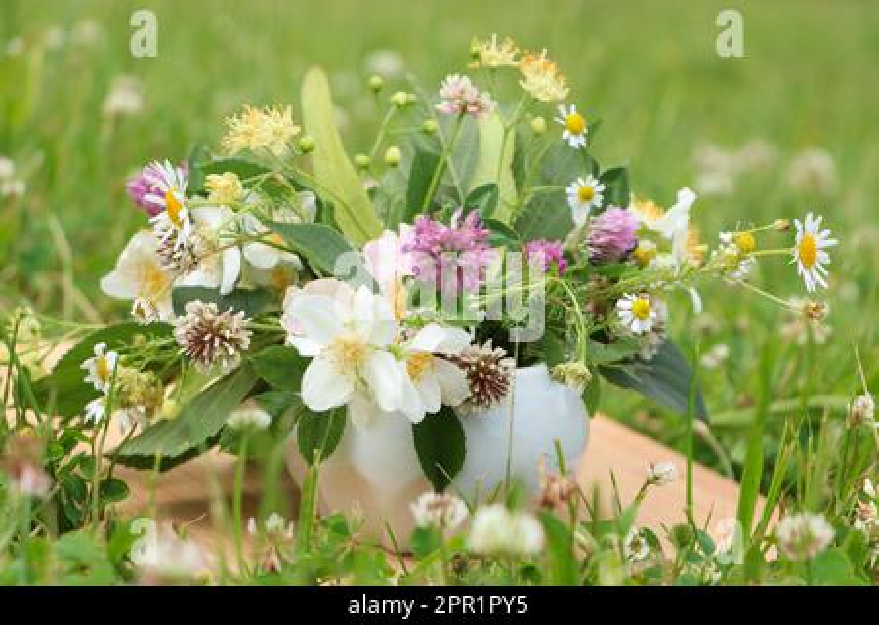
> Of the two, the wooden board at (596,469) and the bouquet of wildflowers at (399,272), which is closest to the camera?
the bouquet of wildflowers
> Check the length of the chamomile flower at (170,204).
around 27 mm
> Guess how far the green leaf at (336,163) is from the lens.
around 751 mm
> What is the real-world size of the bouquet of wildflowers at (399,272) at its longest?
around 256 mm
